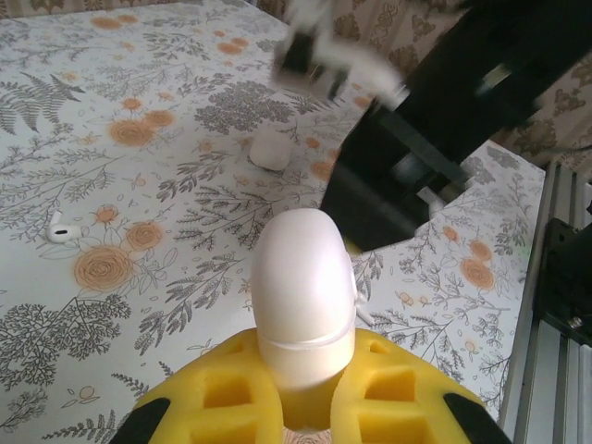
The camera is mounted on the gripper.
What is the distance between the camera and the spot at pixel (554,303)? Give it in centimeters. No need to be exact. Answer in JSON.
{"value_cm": 38}
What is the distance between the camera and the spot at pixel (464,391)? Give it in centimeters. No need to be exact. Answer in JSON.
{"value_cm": 6}
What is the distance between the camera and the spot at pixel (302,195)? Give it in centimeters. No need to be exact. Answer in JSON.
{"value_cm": 39}
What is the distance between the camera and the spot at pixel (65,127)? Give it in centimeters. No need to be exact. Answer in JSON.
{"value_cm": 36}
